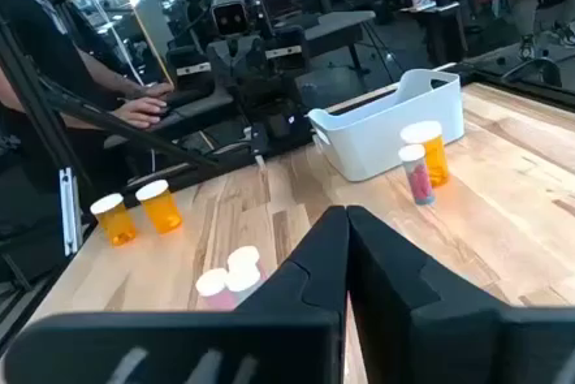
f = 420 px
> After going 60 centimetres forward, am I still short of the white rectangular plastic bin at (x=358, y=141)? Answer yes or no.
No
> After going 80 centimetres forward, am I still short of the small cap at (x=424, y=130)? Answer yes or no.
No
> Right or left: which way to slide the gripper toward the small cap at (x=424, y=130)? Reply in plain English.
The lateral correction needed for the small cap at (x=424, y=130) is to the right.
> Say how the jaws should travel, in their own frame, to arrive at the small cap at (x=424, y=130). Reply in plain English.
The hand-frame displacement from the fingertips to the small cap at (x=424, y=130) is 4.7 inches right, 3.6 inches down and 14.3 inches forward.
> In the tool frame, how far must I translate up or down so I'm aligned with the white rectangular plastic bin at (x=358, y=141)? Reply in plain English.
The TCP, moving up or down in the gripper's frame to center on the white rectangular plastic bin at (x=358, y=141), needs to go 4.6 inches down.
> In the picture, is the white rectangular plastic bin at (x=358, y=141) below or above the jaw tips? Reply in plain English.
The white rectangular plastic bin at (x=358, y=141) appears above the jaw tips in the picture.
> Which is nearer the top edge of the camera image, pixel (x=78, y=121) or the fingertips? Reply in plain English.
Pixel (x=78, y=121) is closer to the top edge than the fingertips.
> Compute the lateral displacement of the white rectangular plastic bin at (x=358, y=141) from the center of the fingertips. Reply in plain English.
The left/right gap between the gripper fingers and the white rectangular plastic bin at (x=358, y=141) measures 1.9 inches right.
